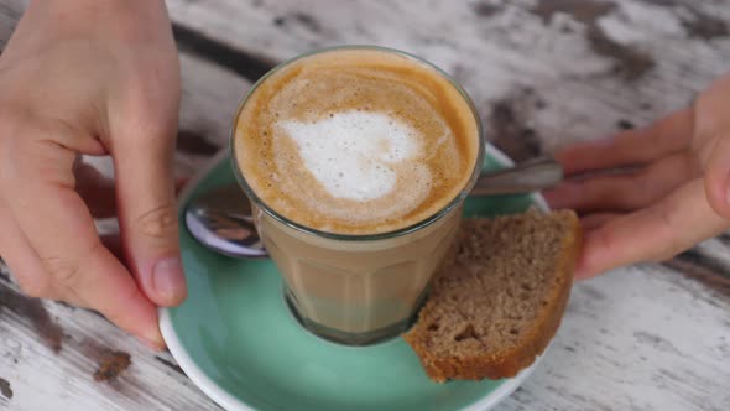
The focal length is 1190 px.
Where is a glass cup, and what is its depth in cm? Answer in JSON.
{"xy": [358, 264], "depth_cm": 39.3}
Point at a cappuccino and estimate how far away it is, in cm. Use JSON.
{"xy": [355, 183], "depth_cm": 38.6}
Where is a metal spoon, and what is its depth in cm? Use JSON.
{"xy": [241, 233], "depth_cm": 44.7}
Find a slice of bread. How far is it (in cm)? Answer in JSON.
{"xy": [498, 296], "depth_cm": 42.8}
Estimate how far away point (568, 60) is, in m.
0.533
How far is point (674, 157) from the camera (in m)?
0.489
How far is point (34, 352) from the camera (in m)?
0.431
